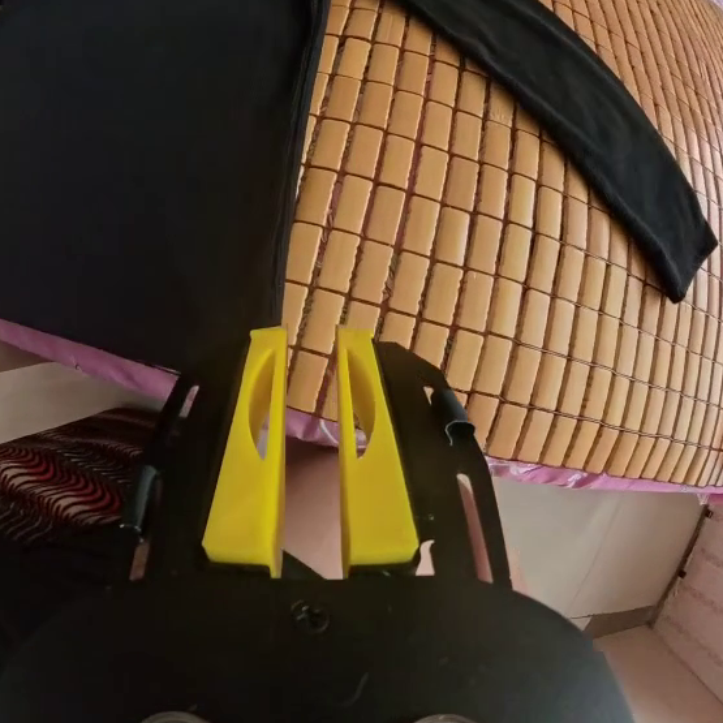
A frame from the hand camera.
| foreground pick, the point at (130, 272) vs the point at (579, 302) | the point at (130, 272) |
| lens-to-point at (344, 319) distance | 218mm |
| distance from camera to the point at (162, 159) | 190mm |
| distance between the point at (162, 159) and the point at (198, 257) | 74mm |
